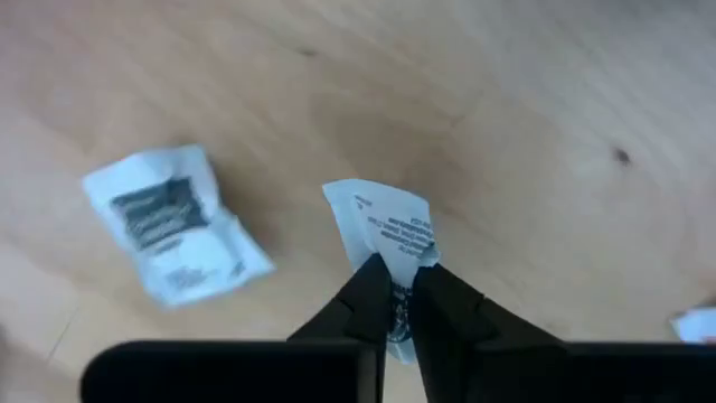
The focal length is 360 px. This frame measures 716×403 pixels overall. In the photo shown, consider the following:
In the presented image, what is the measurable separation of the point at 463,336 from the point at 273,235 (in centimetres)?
8.4

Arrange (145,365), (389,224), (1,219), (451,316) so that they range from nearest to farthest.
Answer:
(145,365)
(451,316)
(389,224)
(1,219)

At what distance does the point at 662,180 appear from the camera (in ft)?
0.370

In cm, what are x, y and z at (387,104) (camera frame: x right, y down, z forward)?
(0.8, -3.0, 11.0)

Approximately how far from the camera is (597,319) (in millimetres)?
131

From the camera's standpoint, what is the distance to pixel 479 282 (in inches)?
5.10

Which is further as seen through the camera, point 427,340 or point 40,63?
point 40,63

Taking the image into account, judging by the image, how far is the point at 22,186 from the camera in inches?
5.00

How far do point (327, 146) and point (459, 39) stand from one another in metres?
0.049

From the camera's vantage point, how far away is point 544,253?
0.124 metres

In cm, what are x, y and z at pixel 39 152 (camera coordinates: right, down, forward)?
(-10.9, -1.8, 12.3)

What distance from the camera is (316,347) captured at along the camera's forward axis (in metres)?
0.035

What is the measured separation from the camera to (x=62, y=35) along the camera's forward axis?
0.356 ft

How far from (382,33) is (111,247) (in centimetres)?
12.2

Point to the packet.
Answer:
(394, 269)

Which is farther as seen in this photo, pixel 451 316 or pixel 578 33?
pixel 578 33

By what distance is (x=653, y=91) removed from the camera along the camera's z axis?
10.4 cm

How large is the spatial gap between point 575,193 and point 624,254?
30 millimetres
